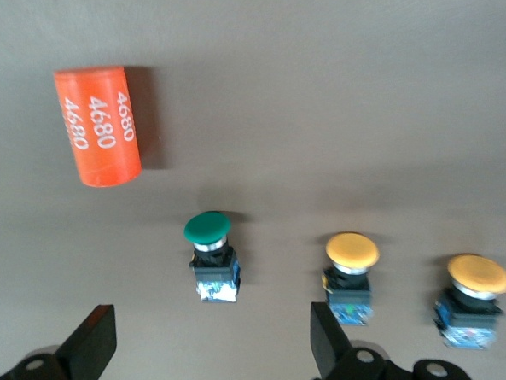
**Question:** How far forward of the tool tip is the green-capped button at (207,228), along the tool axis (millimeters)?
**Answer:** 108 millimeters

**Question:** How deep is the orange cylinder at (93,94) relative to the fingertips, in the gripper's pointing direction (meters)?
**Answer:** 0.061 meters

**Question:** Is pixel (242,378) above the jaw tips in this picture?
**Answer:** no

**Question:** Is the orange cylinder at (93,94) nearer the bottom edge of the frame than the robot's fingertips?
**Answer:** no

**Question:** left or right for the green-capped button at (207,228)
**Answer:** left

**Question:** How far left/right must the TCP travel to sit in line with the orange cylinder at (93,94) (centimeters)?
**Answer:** 8.3 centimeters to the left

